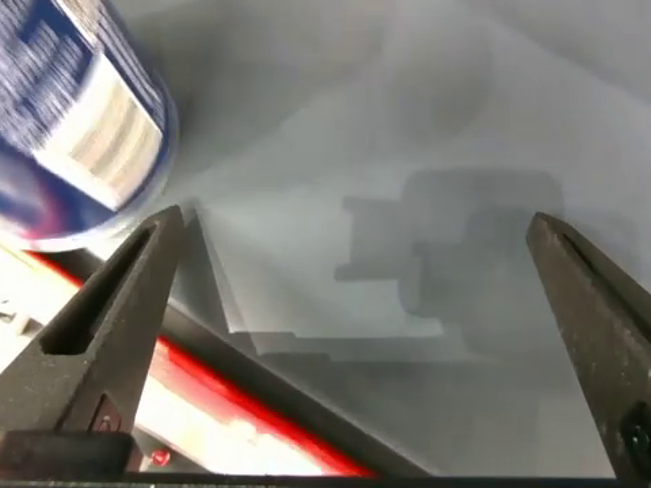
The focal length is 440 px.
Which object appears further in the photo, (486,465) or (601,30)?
(601,30)

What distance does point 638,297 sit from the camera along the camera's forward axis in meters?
0.091

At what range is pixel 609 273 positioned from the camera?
0.321ft

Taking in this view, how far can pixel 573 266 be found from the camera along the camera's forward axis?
101 mm

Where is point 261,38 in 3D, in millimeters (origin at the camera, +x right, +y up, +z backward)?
(-20, 64, -140)

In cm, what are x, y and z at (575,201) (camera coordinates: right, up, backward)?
(7.7, 1.3, -13.7)

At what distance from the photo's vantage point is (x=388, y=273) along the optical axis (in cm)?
12.7

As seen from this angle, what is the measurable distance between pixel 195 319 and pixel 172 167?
0.045 m

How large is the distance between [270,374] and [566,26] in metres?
0.149

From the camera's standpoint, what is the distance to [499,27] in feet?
0.485

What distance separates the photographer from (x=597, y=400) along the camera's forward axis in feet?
0.301

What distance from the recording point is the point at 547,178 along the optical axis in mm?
138

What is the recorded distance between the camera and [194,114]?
13.2cm

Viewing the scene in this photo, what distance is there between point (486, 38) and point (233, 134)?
0.291 ft

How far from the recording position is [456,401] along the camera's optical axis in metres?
0.124

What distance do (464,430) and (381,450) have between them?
0.078 ft

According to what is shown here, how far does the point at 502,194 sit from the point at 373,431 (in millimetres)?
79

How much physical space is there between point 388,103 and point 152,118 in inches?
2.77

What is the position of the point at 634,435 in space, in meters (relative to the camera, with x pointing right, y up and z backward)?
(0.055, -0.035, -0.080)

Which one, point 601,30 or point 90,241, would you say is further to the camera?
point 601,30
